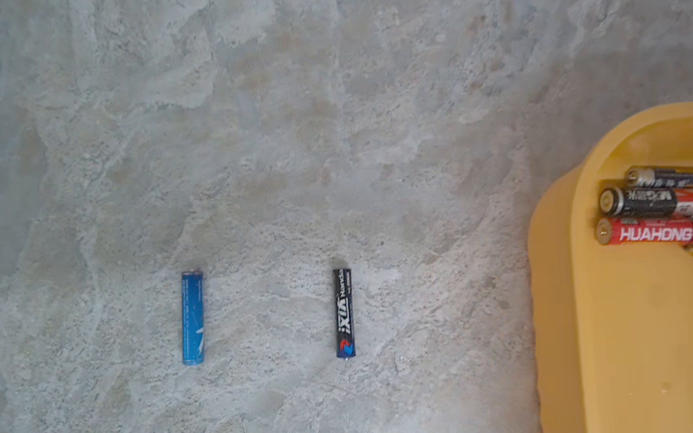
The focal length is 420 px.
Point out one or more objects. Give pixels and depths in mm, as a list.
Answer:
- black battery (343, 313): 208 mm
- blue battery (192, 317): 206 mm

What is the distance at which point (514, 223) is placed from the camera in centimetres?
22.4

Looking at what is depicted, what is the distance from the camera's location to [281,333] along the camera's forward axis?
0.215 metres

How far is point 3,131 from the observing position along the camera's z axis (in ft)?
0.728

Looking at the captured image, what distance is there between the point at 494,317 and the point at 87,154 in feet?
0.734

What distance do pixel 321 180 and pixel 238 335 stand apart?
0.279ft

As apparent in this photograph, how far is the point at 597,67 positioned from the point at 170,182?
9.35 inches

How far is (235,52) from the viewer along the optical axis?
230 millimetres

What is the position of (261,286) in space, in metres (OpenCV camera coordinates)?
(-0.043, 0.034, 0.218)

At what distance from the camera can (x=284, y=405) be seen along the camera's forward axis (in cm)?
21.1

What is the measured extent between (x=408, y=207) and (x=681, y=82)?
6.64 inches

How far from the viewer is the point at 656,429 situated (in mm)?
210

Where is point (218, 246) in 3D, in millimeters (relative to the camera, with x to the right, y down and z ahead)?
(-65, 15, 219)

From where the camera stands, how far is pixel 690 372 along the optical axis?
21.4 cm

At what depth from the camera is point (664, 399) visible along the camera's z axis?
21.2 cm

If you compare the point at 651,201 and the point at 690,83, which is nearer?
the point at 651,201
